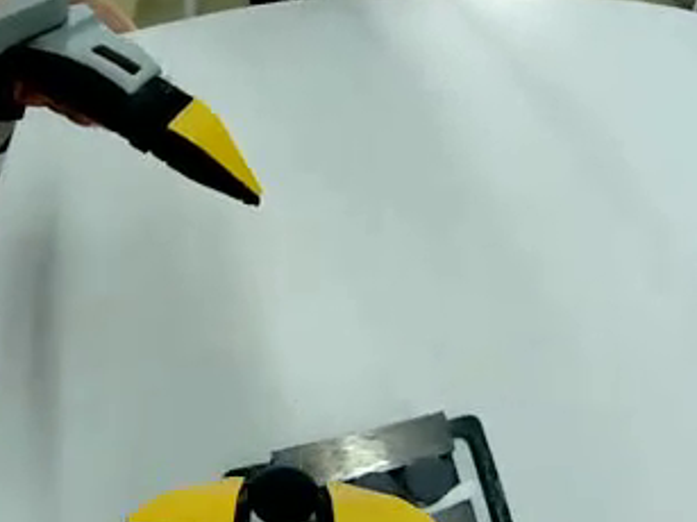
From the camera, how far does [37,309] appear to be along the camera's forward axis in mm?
278

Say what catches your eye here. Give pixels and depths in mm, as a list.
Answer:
- vise (441,461): 177 mm
- small dark rubber stopper (282,486): 112 mm

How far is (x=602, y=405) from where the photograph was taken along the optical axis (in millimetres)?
260

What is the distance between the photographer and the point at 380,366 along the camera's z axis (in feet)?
0.892

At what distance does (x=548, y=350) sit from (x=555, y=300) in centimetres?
3.8

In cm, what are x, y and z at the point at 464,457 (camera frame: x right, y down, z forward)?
(6.5, 10.4, 23.9)

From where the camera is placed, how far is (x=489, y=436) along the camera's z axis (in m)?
0.249

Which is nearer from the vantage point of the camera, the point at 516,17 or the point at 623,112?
the point at 623,112

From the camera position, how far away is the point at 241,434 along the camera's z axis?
0.799 ft

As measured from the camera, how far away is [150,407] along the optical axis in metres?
0.248

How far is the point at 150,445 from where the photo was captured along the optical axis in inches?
9.24

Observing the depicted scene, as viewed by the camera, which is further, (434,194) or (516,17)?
(516,17)

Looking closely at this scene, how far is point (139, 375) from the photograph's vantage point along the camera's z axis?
0.258 m

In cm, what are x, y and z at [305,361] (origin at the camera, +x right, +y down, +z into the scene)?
(-2.4, 5.8, 27.1)

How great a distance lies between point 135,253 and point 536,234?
0.938 feet

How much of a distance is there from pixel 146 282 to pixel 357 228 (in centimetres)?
14.7

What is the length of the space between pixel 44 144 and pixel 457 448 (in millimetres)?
425

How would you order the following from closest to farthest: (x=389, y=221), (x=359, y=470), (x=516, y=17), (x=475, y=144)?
(x=359, y=470), (x=389, y=221), (x=475, y=144), (x=516, y=17)
